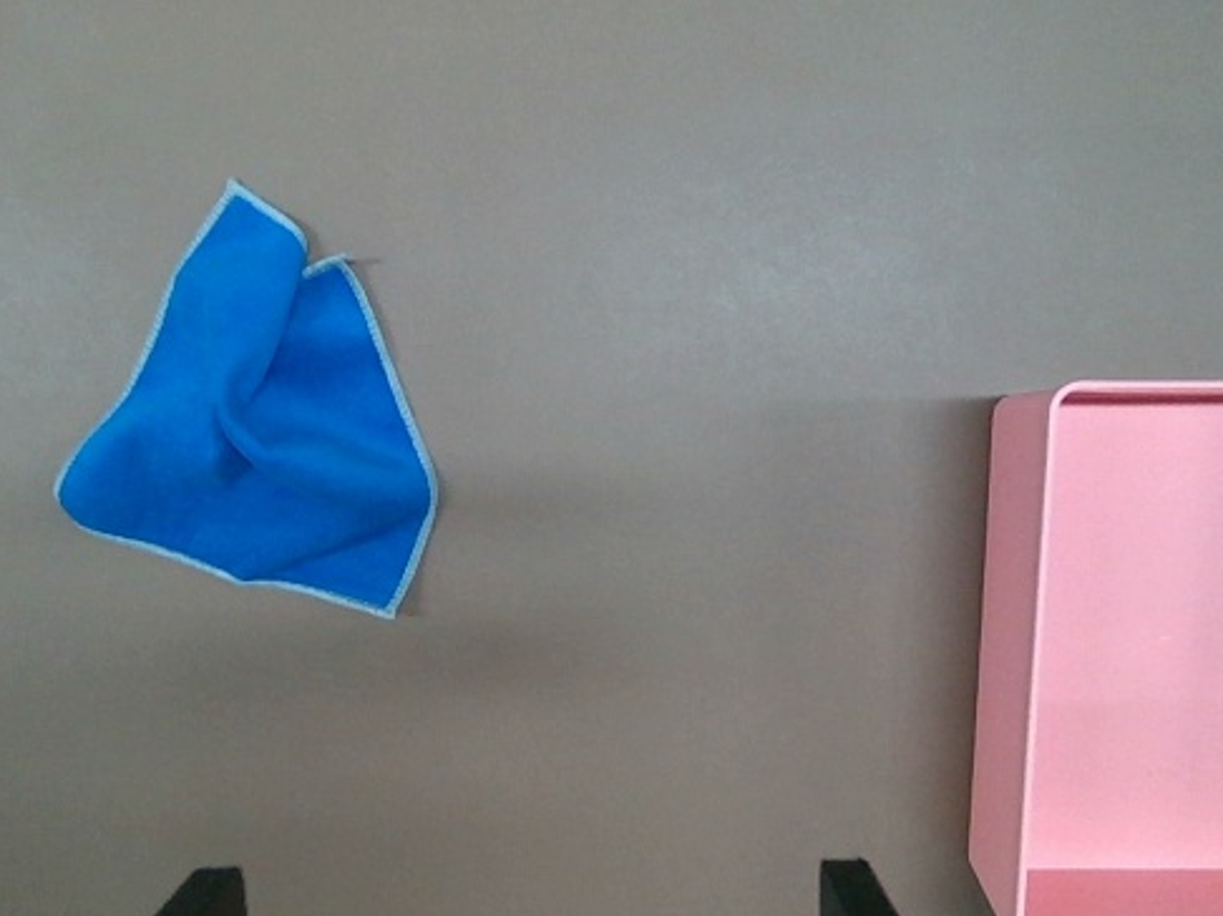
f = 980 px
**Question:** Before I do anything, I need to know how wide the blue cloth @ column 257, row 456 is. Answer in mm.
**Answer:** 197 mm.

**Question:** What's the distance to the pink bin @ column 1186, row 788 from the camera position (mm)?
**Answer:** 605 mm.

